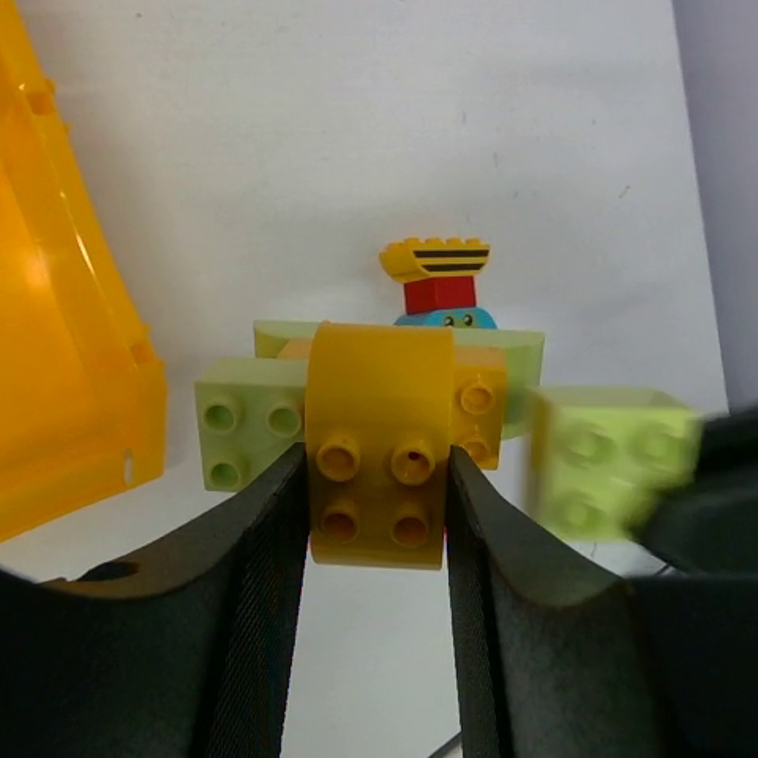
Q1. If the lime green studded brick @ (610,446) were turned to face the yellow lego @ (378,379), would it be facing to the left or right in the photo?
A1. Left

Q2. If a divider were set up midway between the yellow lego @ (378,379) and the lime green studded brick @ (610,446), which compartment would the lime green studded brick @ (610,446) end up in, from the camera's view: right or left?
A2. Right

